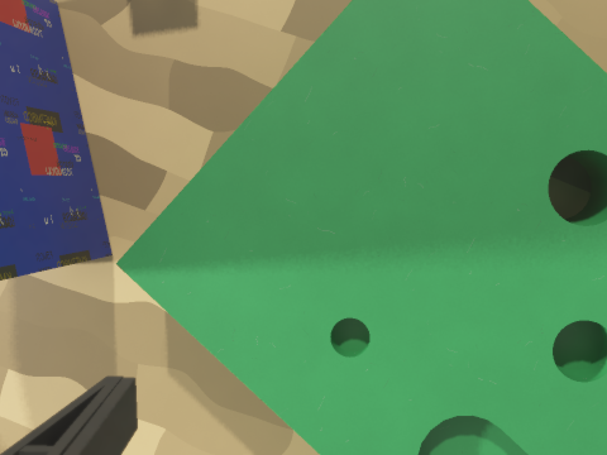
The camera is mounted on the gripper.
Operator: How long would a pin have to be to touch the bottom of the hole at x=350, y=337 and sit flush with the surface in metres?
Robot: about 0.010 m
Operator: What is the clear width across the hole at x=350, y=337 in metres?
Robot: about 0.016 m
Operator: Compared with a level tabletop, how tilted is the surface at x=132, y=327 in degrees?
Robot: about 0 deg
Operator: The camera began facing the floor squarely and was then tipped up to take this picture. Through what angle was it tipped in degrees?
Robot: about 9 deg
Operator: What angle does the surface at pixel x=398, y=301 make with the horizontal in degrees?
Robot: about 0 deg
